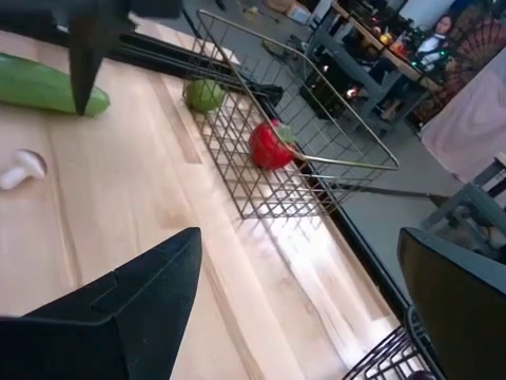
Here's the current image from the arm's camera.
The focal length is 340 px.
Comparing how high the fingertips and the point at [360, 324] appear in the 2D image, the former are higher.
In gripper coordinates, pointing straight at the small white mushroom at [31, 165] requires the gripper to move down.
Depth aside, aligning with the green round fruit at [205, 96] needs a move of 116mm to the left and 3mm up.
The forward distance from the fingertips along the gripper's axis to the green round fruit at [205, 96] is 418mm.
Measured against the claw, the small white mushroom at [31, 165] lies left.
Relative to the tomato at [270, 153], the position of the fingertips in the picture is lower.
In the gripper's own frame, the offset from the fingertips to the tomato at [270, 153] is 21mm to the left, 68mm down and 366mm forward.
